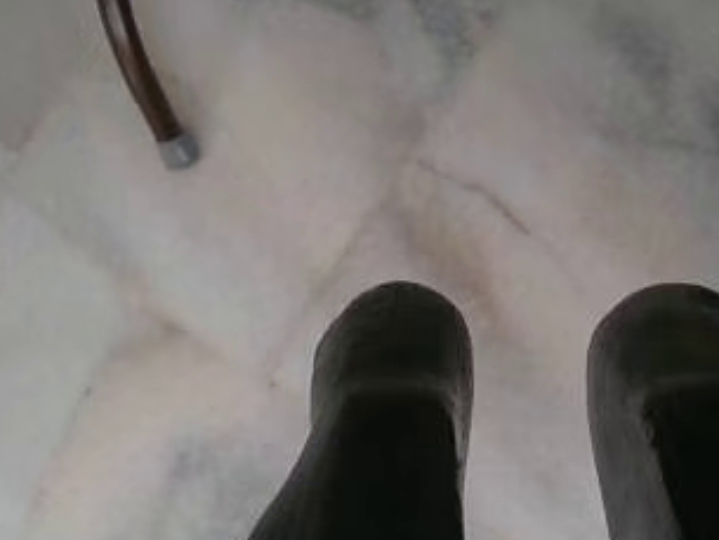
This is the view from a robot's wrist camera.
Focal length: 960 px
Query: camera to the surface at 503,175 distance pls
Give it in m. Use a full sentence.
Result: The range from the camera to the surface at 503,175 is 0.626 metres.
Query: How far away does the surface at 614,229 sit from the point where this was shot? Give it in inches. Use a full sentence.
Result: The camera sees the surface at 614,229 at a depth of 23.7 inches.
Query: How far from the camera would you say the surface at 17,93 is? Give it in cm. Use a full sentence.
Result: Looking through the camera, the surface at 17,93 is about 73.5 centimetres away.
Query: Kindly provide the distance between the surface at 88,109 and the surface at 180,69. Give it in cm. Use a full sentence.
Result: The direct distance between the surface at 88,109 and the surface at 180,69 works out to 7.5 centimetres.
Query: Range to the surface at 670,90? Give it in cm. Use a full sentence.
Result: The range from the camera to the surface at 670,90 is 59.8 centimetres.
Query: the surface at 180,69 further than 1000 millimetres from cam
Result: No
